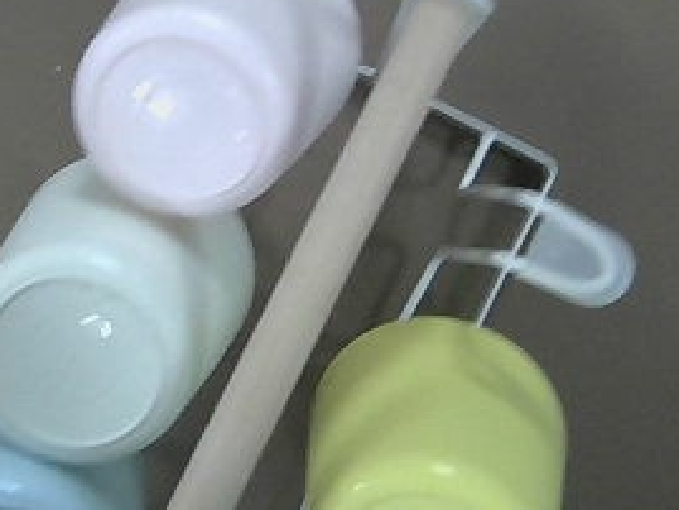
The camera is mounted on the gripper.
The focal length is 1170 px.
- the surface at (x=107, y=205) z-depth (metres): 0.299
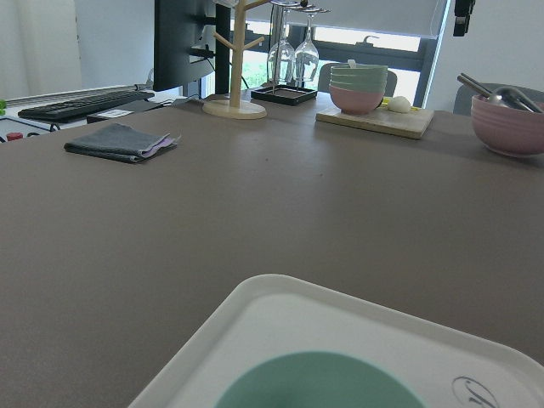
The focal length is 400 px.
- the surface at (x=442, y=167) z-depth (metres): 0.674
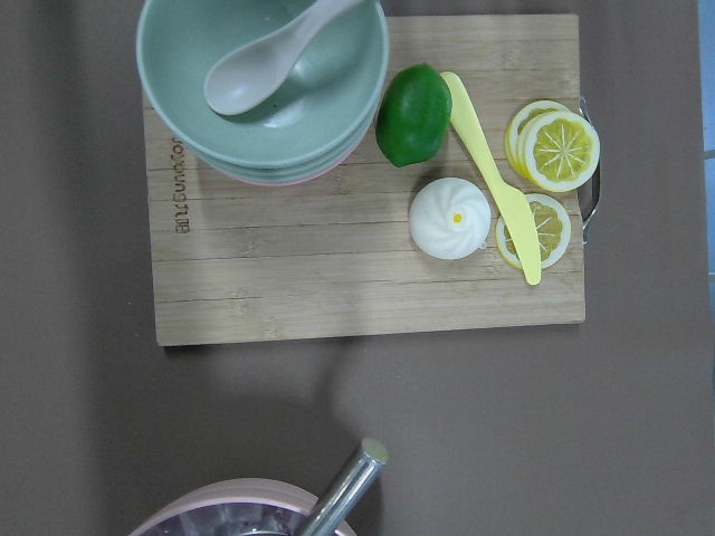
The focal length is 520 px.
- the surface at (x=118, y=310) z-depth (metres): 0.398
